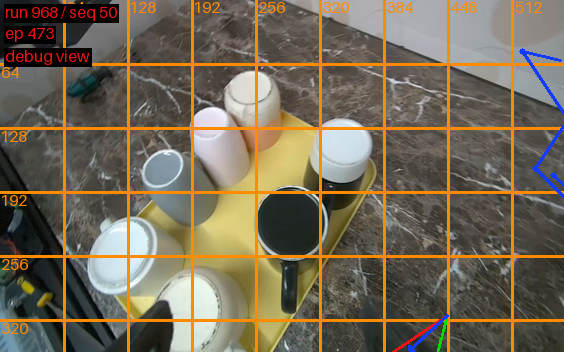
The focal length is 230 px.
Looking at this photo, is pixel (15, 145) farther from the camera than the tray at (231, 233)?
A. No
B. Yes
B

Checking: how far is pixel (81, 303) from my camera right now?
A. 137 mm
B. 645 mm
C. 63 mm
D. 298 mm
D

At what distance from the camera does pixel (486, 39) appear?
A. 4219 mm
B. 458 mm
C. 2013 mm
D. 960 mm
B

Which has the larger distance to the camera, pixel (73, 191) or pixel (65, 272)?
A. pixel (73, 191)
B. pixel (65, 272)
A

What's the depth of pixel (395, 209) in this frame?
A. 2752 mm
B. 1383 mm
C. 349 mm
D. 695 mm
C

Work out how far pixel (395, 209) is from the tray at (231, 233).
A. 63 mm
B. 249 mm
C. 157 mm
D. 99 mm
B

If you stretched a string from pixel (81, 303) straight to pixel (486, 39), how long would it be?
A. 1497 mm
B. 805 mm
B

